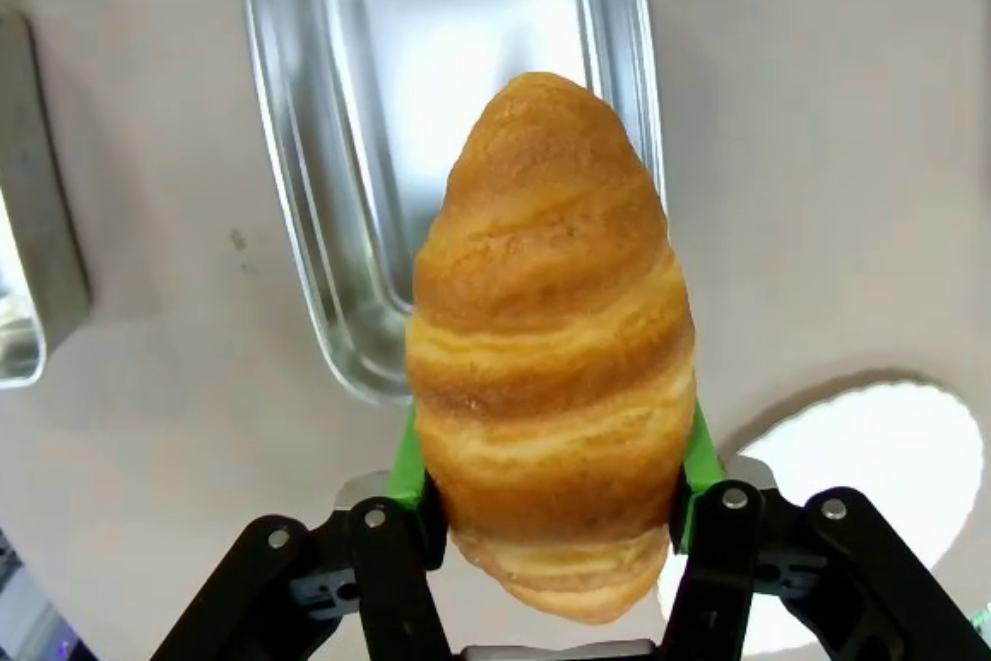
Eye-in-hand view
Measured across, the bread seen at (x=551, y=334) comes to 53 mm.
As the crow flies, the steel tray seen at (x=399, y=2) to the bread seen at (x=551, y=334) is 175 mm.
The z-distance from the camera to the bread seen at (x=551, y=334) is 104 mm.
